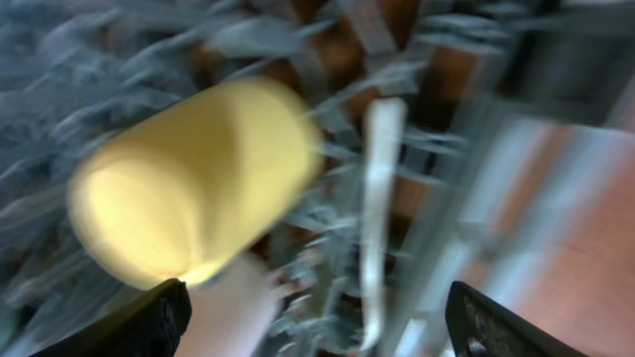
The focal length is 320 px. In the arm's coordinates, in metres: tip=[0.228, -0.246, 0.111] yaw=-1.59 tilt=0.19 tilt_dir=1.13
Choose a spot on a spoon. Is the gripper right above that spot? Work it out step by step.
Spoon: at (382, 198)
Going straight down, the gripper lands at: (346, 173)
Offset right in the picture ≈ 0.023 m
Offset up in the picture ≈ -0.016 m
Picture right, in the arm's axes = (cos(yaw), sin(yaw)) = (cos(-1.59), sin(-1.59)) = (-0.019, -1.000)
Picture up, in the arm's axes = (-sin(yaw), cos(yaw)) = (1.000, -0.019)
Move = offset right × picture right + offset up × picture up = 0.023 × (-0.019, -1.000) + (-0.016) × (1.000, -0.019) = (-0.016, -0.023) m
Target = tip + move = (0.228, -0.246) + (-0.016, -0.023) = (0.212, -0.269) m
Length of the move = √((-0.016)² + (-0.023)²) = 0.028 m
Lined up (within 0.02 m)? 0.028 ≥ 0.02, so no
